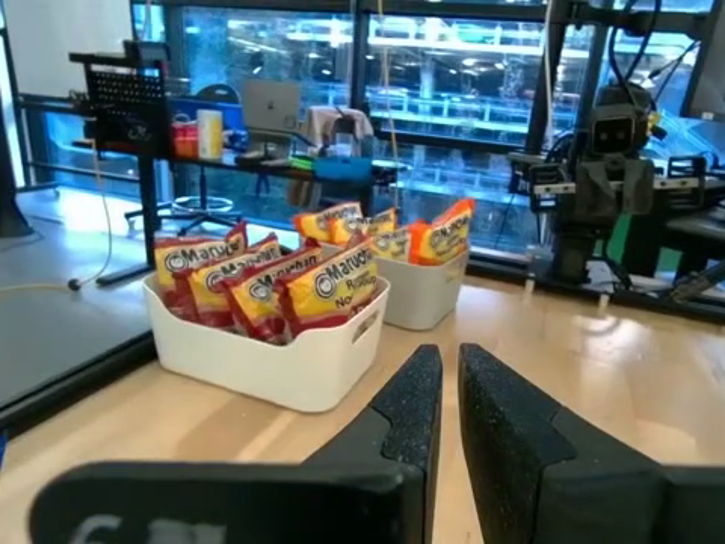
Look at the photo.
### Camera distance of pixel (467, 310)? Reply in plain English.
Estimated at 0.64 meters.

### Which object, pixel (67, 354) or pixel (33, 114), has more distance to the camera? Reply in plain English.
Pixel (33, 114) is further away.

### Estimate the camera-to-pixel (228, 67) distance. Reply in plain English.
Estimated at 3.51 meters.

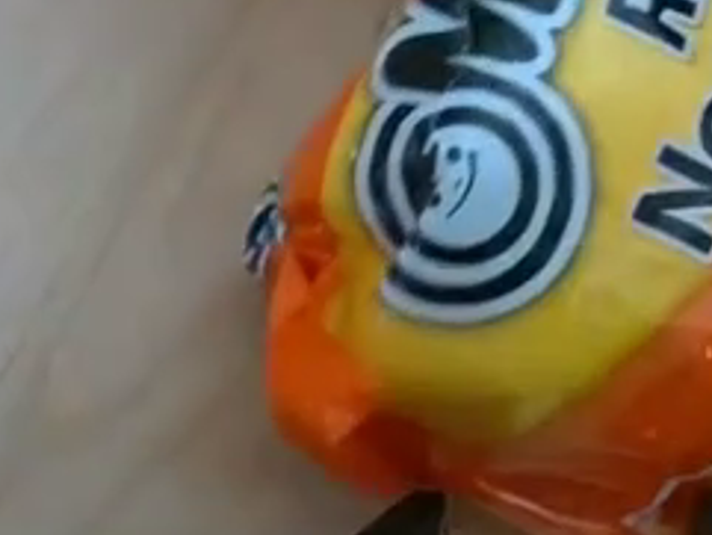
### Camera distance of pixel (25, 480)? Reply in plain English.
Estimated at 0.10 meters.

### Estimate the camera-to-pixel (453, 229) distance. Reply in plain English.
Estimated at 0.09 meters.

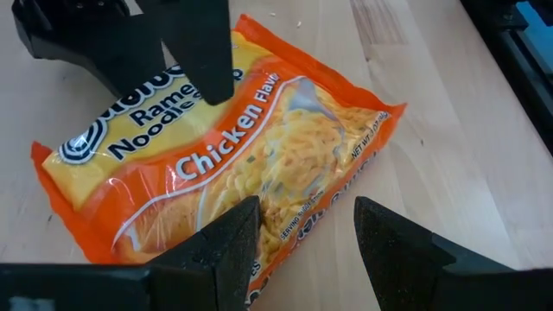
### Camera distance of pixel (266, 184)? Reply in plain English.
Estimated at 0.12 meters.

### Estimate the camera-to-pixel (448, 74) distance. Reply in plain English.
Estimated at 0.18 meters.

